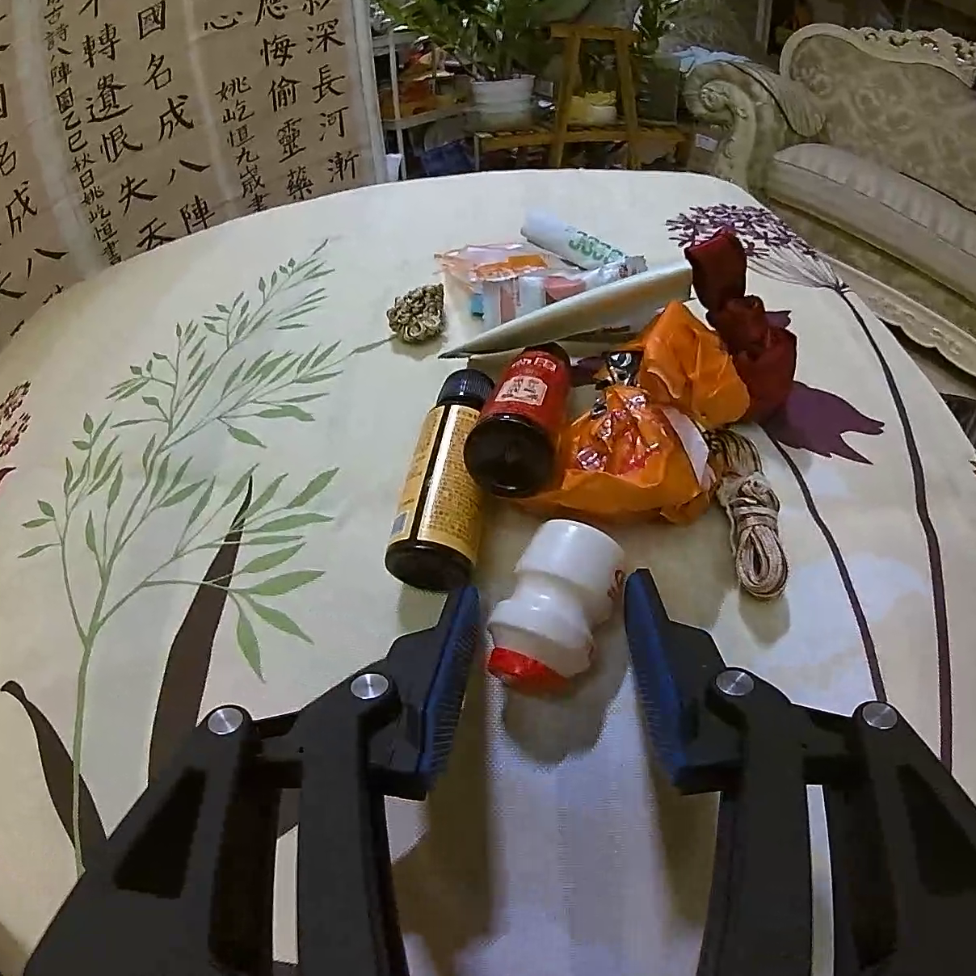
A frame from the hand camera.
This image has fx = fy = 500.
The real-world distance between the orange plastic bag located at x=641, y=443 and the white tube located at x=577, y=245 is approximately 6 inches.
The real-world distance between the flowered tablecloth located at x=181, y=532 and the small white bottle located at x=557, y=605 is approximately 5 inches.
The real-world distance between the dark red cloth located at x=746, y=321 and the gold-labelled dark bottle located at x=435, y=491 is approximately 5 inches.
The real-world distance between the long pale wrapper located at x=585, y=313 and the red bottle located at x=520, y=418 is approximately 2 inches.
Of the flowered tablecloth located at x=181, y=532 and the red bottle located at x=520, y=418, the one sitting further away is the flowered tablecloth.
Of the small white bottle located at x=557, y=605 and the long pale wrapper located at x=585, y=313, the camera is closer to the small white bottle.
